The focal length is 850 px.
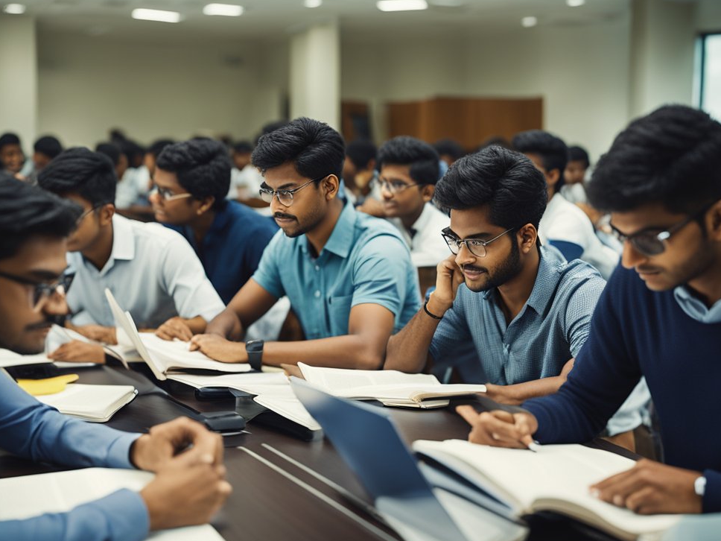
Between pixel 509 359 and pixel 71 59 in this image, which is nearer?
pixel 509 359

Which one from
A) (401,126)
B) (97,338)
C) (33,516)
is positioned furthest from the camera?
(401,126)

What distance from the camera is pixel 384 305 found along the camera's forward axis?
2424mm

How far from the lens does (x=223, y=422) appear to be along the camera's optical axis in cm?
164

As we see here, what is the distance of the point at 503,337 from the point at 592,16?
11300mm

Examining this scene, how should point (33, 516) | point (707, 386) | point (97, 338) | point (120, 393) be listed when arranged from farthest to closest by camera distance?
point (97, 338)
point (120, 393)
point (707, 386)
point (33, 516)

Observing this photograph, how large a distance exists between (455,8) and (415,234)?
8224 millimetres

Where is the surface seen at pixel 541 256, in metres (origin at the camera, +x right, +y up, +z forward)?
(0.44, 0.03, 2.09)

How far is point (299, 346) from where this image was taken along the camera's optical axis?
225 cm

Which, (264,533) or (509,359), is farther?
(509,359)

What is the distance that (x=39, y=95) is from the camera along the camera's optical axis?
14.5 meters

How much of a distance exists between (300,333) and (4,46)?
35.6 feet

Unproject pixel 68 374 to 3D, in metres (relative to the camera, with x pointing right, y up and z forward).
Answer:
(-0.73, -0.26, 2.12)

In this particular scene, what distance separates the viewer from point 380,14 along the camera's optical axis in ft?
39.9

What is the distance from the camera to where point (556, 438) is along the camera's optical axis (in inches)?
59.3

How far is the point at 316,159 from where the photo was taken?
2.51 meters

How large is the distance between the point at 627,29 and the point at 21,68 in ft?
28.6

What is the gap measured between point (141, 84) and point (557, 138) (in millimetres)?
12564

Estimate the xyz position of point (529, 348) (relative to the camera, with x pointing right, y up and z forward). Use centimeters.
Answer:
(41, -19, 208)

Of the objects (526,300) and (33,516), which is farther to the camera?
(526,300)

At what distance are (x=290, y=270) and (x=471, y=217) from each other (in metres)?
0.86

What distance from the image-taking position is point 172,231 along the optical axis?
9.63 feet

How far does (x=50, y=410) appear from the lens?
1.50 meters
